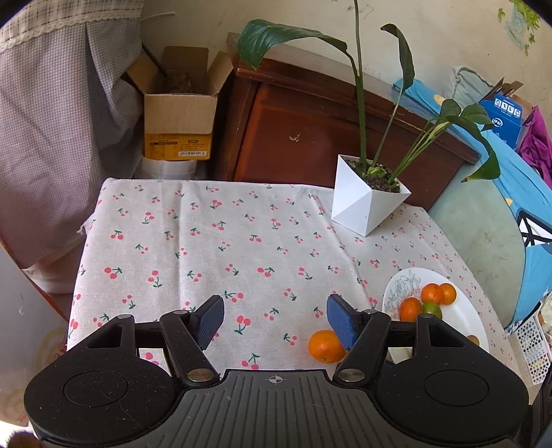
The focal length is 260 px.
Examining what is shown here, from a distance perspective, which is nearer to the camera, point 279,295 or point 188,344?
point 188,344

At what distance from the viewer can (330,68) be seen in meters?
0.377

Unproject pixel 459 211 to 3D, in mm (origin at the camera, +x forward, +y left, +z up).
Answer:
(448, -389, 58)

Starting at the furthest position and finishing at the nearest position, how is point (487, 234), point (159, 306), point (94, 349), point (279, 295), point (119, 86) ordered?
point (487, 234), point (119, 86), point (279, 295), point (159, 306), point (94, 349)

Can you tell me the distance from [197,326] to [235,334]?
116 mm

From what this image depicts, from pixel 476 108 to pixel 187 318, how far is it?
398mm

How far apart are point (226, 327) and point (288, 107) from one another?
0.825 ft

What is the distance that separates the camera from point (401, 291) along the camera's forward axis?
283 mm

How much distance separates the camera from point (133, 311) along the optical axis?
7.22 inches

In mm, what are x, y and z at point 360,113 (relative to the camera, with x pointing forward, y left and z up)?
(272, -99, 149)

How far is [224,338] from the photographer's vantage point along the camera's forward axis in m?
0.197

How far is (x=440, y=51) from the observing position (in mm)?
538

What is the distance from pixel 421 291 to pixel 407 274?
3.2cm

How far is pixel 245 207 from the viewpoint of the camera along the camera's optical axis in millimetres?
319

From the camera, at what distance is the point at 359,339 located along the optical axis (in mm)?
79

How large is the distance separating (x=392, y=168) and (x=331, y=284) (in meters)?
0.247

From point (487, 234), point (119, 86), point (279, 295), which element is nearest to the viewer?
point (279, 295)

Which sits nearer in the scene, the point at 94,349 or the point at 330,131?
the point at 94,349

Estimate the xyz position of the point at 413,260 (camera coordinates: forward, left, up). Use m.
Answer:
(0.353, -0.207, -0.034)

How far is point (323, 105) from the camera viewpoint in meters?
0.285

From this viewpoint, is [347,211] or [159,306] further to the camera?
[347,211]

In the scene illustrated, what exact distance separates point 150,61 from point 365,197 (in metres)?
0.569

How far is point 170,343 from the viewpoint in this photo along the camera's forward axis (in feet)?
0.243
